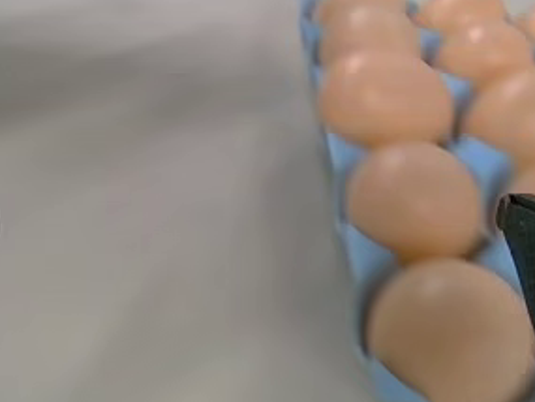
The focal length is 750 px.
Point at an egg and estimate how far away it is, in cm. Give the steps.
Pixel: (447, 327)
Edges: (393, 279), (526, 397)
Size in pixels = √((526 − 393)² + (397 − 279)²) = 178 px
Actual size ≈ 4.4 cm
Distance from the camera = focal length × actual size / size in pixels = 750 × 4.4 / 178 = 18.5 cm
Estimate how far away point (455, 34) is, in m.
0.32
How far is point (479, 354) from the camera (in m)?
0.19
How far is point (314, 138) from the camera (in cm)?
32.0
